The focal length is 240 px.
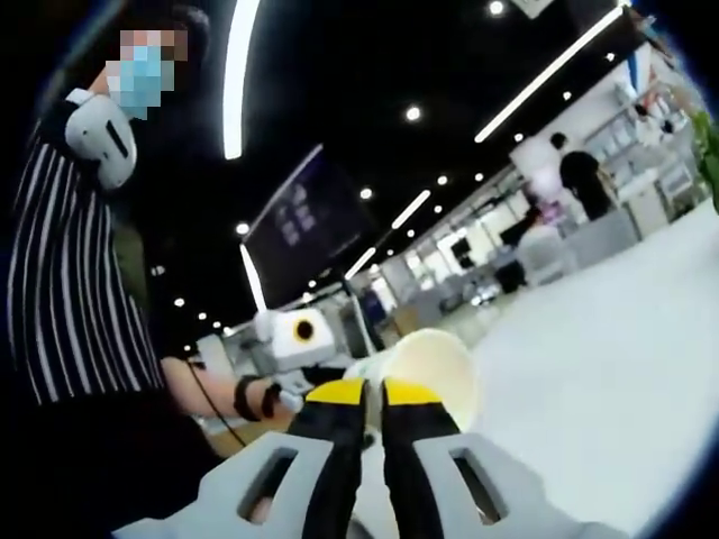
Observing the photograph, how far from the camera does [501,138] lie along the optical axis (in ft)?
12.041

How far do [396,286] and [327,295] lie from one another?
191.8 cm

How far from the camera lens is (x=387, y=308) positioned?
19.891 feet

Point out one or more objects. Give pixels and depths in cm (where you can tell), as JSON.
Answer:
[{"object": "dark screen", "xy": [301, 219], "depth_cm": 72.9}, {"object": "striped-shirted person", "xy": [79, 292]}]

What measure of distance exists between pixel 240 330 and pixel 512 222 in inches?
301.28

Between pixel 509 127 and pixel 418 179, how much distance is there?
7.374 ft

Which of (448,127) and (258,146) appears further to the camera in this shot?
(448,127)

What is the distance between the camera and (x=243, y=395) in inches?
11.11

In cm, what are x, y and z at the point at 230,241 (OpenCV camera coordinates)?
(-207.8, -47.6, 307.9)

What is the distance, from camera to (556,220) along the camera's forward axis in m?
2.181

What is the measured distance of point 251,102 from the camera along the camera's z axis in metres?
1.454

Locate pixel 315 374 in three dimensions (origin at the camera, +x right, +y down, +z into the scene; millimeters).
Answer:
(-64, 115, 252)

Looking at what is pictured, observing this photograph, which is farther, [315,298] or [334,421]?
[315,298]

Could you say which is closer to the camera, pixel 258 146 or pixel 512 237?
pixel 258 146

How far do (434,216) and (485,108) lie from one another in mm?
3347

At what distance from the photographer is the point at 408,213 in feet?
16.087

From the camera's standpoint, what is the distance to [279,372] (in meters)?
0.229

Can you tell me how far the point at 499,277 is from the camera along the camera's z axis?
13.409ft
